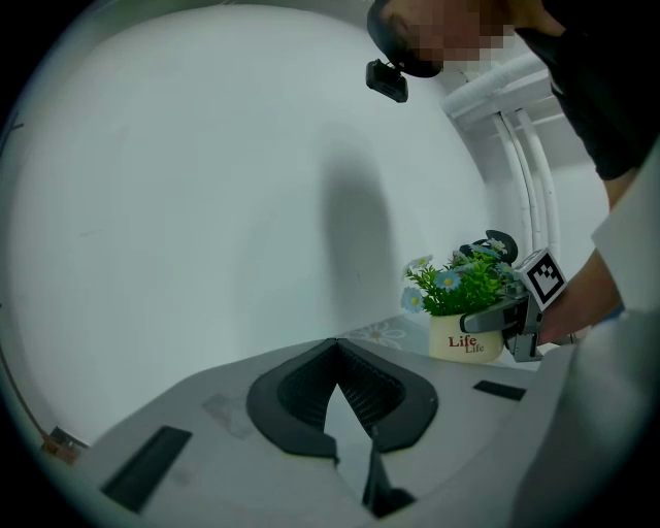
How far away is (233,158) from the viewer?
0.857 feet

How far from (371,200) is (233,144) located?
359 mm

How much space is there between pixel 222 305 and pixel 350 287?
0.941 ft

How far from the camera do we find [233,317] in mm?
278

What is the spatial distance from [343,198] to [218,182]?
281 mm

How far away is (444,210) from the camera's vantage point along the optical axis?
0.53 m

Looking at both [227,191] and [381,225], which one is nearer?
[227,191]

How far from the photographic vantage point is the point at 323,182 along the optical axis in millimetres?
340

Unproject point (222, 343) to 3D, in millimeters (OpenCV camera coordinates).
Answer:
(-230, 175, 268)

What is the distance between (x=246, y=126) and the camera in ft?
0.86

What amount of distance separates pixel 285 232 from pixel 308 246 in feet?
0.19

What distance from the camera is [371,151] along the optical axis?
1.277ft

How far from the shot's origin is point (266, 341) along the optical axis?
305mm

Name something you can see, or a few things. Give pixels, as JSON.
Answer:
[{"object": "pot", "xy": [467, 339]}]

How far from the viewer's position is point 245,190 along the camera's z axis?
27.8 centimetres

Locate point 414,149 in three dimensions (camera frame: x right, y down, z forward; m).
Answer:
(0.306, -0.415, 0.460)

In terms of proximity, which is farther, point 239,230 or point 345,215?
point 345,215
